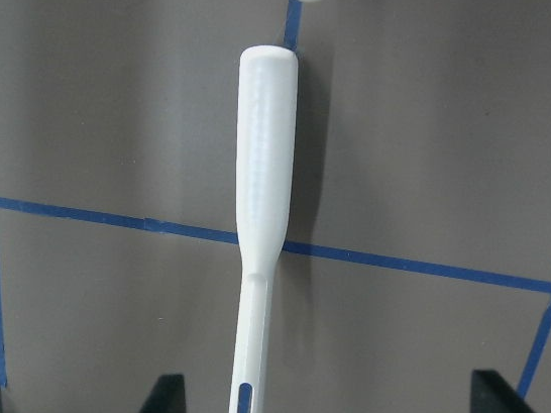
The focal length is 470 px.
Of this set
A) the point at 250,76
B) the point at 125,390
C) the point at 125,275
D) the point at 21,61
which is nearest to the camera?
the point at 250,76

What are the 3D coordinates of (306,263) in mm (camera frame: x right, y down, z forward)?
(26, 48, 392)

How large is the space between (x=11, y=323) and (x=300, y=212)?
29.5 cm

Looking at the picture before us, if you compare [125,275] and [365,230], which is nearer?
[365,230]

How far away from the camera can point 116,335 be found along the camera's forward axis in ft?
1.43

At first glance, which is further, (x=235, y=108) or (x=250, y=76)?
(x=235, y=108)

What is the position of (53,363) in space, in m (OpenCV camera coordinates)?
(-0.211, 0.149, 0.452)

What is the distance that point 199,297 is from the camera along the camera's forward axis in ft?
1.35

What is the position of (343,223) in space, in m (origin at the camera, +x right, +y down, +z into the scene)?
(0.055, 0.014, 0.378)

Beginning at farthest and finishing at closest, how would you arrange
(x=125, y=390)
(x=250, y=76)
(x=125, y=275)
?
(x=125, y=390), (x=125, y=275), (x=250, y=76)

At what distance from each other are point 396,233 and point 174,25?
23.4cm

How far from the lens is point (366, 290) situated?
15.43 inches

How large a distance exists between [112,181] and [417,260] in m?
0.26

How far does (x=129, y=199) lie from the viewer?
39.4 cm

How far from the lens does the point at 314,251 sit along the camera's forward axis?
38.8 centimetres

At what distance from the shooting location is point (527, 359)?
0.39m

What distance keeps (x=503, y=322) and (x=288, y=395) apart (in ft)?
0.66

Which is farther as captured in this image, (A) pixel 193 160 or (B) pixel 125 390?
(B) pixel 125 390

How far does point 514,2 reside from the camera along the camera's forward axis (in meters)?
0.32

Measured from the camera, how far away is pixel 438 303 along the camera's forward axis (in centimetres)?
38.7

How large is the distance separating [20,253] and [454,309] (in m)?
0.38

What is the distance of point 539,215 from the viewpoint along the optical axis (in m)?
0.36

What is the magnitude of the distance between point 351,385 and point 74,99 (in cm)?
33.9
